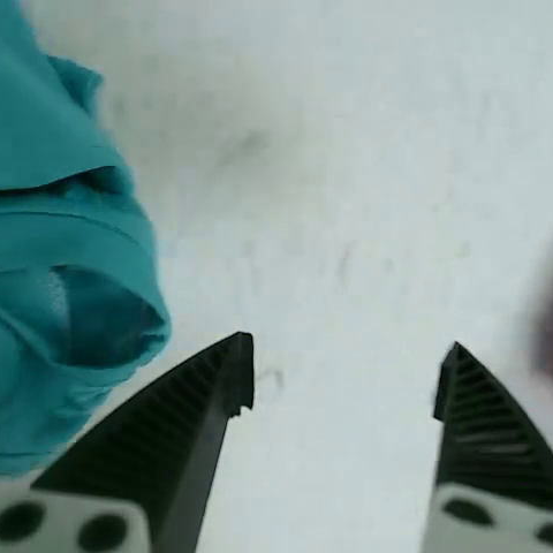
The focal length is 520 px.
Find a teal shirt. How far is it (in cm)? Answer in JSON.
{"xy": [6, 230], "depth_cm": 15.3}
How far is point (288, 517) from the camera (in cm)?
21.1
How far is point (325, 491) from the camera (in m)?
0.211
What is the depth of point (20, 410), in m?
0.171
